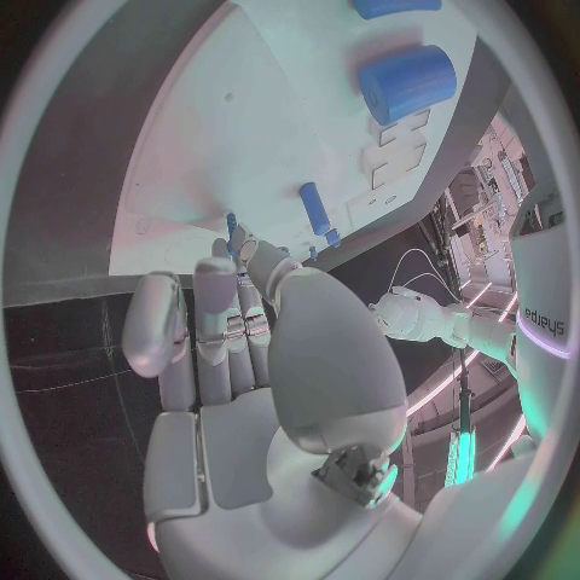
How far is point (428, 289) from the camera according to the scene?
601 mm

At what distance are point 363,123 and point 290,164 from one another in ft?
0.224

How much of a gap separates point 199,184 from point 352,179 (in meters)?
0.162

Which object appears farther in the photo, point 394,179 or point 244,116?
point 394,179

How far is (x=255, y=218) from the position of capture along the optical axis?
0.174m

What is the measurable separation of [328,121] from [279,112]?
3.8 centimetres

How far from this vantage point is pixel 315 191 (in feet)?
0.448

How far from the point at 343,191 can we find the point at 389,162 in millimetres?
68

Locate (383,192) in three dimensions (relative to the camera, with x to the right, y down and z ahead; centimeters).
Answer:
(15.4, -12.1, 21.0)

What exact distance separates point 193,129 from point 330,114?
0.089m

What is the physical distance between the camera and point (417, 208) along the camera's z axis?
0.376 meters

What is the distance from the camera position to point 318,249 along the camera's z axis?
388mm

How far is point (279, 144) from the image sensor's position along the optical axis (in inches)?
3.96

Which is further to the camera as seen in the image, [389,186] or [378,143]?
[389,186]

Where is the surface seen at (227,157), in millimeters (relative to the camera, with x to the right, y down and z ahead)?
(-39, -72, 94)

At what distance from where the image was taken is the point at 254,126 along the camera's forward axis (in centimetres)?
8.2

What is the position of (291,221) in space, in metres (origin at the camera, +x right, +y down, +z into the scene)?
(0.010, -0.074, 0.215)

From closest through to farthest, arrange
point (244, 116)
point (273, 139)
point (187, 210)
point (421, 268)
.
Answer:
1. point (244, 116)
2. point (273, 139)
3. point (187, 210)
4. point (421, 268)

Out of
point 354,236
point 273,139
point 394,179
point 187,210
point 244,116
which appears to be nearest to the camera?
point 244,116

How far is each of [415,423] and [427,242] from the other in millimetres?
3095

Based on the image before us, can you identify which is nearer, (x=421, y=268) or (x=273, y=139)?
(x=273, y=139)

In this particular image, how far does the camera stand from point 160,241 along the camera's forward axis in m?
0.138

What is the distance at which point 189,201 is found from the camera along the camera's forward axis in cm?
11.1
